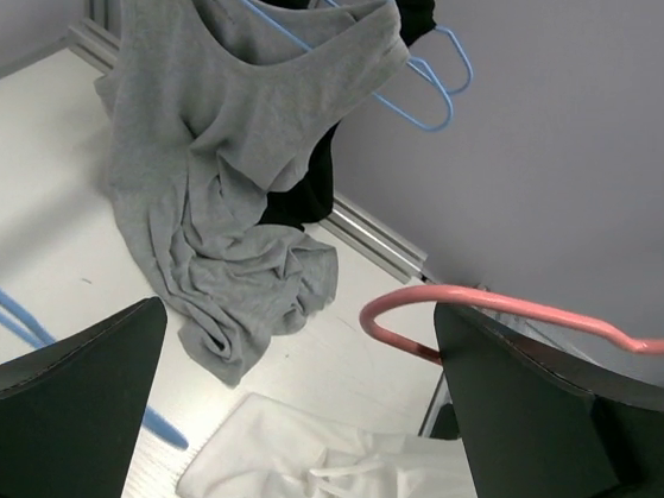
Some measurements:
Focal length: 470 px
lateral correction for the cloth at x=280, y=467:
Left
the cloth at x=280, y=467 ahead of fingertips along the approach axis:
53 millimeters
